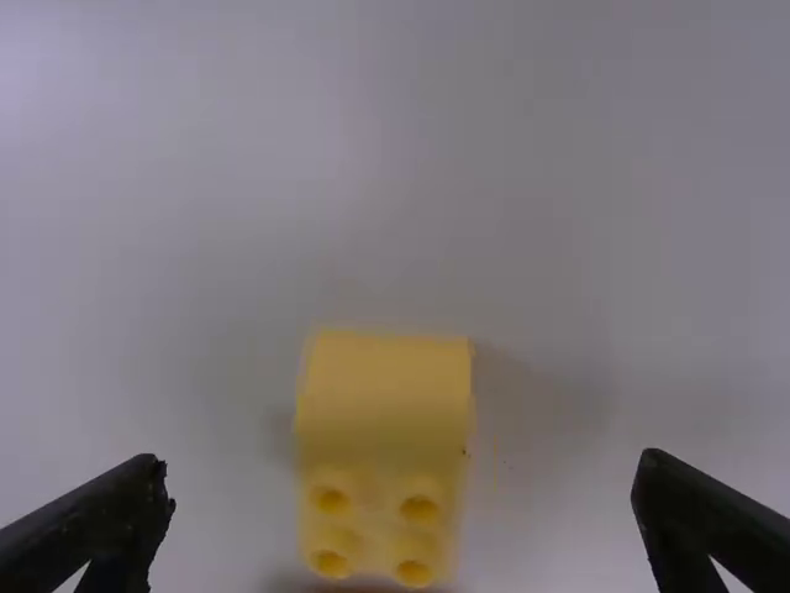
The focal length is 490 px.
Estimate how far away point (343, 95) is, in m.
0.081
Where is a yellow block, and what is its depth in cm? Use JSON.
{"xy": [384, 433], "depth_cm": 8.3}
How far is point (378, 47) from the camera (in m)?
0.078
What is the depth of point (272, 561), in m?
0.129
